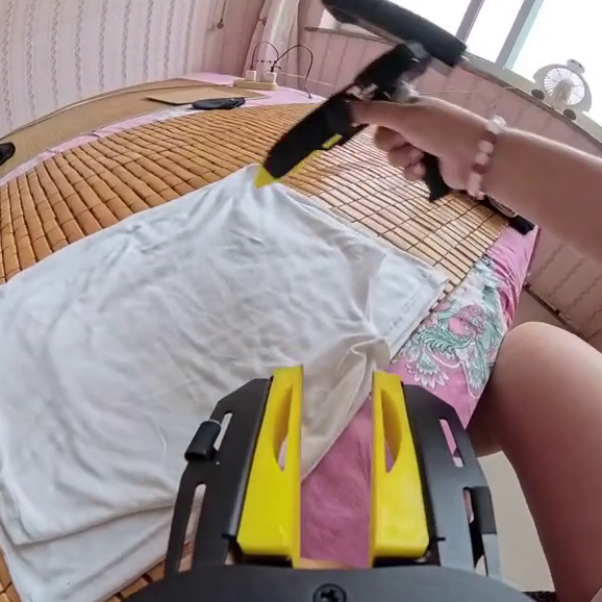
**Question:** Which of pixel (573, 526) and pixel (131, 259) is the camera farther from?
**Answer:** pixel (131, 259)

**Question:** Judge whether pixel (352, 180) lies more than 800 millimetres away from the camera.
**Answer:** No

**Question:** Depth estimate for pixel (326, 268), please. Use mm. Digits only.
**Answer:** 338

